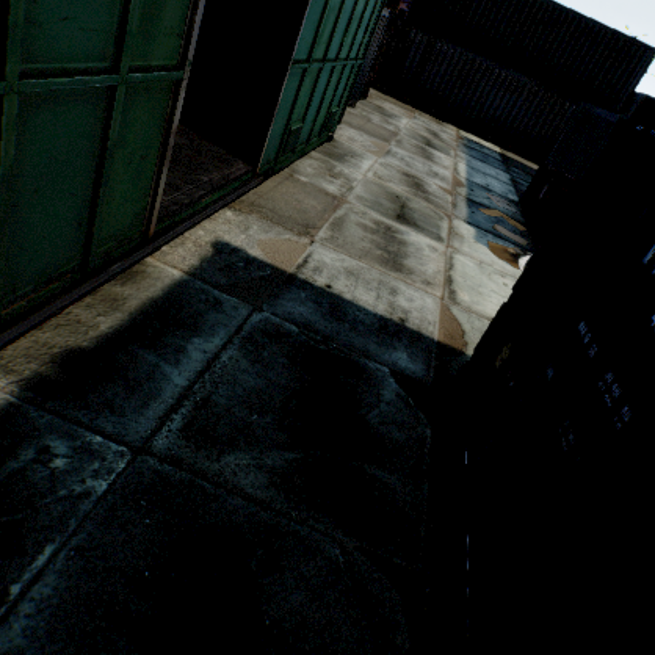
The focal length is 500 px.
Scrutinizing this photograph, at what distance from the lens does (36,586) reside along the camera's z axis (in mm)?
2567

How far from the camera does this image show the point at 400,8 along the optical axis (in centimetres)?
1461

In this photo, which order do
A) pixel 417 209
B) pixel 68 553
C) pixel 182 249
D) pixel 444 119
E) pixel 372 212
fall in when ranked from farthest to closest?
pixel 444 119
pixel 417 209
pixel 372 212
pixel 182 249
pixel 68 553

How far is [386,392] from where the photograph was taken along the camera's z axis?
4.60 m

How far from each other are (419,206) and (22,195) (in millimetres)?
7766

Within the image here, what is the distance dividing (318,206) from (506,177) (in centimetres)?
1052

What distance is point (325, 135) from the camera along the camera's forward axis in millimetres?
10191

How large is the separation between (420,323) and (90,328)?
3.46 meters

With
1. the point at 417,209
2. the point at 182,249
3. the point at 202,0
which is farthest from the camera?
the point at 417,209

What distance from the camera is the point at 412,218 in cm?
885

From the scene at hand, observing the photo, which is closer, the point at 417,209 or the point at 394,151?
the point at 417,209

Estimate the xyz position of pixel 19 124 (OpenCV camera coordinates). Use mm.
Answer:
(-1579, -1062, 2628)

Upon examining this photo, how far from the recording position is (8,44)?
2.26 metres

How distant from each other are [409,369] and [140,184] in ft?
9.75

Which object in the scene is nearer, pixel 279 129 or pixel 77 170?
pixel 77 170

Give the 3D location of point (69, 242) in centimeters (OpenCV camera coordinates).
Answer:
(-176, -61, 357)

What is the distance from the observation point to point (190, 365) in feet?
13.2

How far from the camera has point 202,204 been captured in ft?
18.2

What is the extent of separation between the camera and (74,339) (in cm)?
384

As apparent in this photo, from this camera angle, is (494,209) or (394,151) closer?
(494,209)

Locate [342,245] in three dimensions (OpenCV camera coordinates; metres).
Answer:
(0.23, -1.16, 6.83)

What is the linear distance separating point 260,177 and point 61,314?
3.61 metres

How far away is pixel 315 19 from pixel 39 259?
16.0 feet
